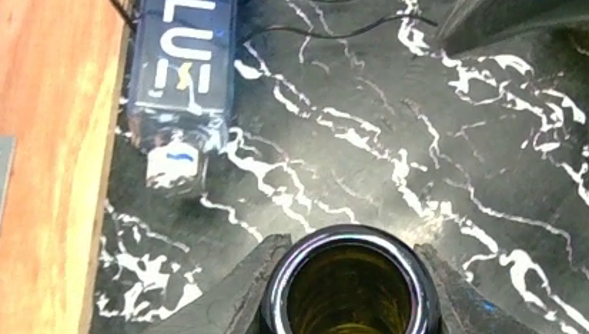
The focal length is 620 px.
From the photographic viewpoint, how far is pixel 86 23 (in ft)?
1.606

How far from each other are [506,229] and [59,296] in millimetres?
288

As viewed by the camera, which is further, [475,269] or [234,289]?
[475,269]

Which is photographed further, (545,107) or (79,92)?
(79,92)

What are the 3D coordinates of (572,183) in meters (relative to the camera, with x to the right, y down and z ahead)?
(0.185, 0.011, 0.393)

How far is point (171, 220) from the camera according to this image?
0.426 meters

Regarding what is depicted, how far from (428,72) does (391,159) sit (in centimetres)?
7.4

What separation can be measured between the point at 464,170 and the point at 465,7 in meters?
0.234

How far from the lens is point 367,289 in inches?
4.46

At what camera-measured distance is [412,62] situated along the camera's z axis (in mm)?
447

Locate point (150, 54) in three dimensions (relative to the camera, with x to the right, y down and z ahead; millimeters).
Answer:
(-85, -67, 381)

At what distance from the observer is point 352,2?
1.562 feet

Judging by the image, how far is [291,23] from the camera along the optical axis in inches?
18.78

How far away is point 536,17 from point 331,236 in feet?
0.434

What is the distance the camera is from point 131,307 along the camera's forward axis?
15.97 inches

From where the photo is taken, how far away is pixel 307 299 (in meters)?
0.109

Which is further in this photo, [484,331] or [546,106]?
[546,106]

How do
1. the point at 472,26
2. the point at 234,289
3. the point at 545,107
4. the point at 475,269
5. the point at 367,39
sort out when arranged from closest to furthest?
the point at 234,289 → the point at 472,26 → the point at 475,269 → the point at 545,107 → the point at 367,39

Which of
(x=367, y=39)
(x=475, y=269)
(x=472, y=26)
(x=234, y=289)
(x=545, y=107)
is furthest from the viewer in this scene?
(x=367, y=39)

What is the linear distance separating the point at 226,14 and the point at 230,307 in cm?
32.5

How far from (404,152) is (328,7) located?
13.5cm

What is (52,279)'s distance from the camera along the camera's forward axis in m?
0.408

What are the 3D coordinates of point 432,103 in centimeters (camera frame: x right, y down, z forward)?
(9.9, -4.5, 43.2)
